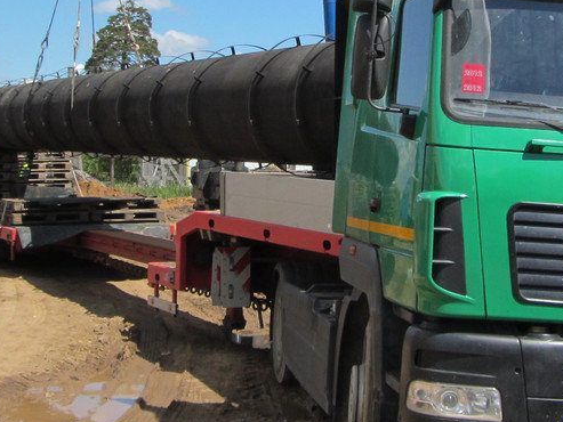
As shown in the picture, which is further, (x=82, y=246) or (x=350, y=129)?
(x=82, y=246)

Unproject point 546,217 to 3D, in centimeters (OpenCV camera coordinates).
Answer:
(110, 2, 411)

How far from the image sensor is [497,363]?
4.10m

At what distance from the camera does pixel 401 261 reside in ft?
14.7

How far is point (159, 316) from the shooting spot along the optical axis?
34.9 feet

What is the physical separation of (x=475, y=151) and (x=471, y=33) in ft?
1.88

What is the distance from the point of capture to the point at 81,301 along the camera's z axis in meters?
12.4

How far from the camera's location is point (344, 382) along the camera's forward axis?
220 inches

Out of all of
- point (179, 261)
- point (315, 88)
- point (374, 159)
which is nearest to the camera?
point (374, 159)

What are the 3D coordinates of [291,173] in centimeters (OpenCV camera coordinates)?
(8, -29, 746)

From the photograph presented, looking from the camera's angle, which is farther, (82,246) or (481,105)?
(82,246)

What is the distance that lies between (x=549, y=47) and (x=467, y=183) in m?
0.77

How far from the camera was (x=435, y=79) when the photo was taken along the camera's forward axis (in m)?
4.32

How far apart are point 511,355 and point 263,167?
707 centimetres

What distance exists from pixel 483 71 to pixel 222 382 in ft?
14.8

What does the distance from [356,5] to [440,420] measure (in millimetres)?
1930

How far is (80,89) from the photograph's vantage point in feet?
42.4

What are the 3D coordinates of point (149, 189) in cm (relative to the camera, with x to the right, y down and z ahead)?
(-425, -69, 3155)

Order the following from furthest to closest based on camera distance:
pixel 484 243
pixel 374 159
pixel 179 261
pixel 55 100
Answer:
1. pixel 55 100
2. pixel 179 261
3. pixel 374 159
4. pixel 484 243

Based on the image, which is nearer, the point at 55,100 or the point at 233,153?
the point at 233,153

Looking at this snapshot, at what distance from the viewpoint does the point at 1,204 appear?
14689 millimetres

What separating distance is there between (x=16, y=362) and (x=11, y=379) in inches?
26.4

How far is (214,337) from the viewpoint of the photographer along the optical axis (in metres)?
9.65
